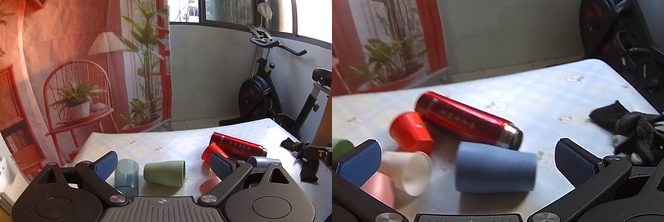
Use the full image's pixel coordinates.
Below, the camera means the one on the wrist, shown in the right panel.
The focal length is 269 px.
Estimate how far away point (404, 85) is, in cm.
121.1
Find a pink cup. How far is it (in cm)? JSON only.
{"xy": [379, 188], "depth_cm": 31.6}
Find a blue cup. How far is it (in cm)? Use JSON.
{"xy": [495, 172], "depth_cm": 31.9}
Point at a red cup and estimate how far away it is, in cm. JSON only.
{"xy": [411, 132], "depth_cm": 41.6}
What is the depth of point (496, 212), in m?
0.33
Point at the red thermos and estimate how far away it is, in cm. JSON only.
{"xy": [468, 120], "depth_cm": 41.6}
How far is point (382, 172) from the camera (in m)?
0.36
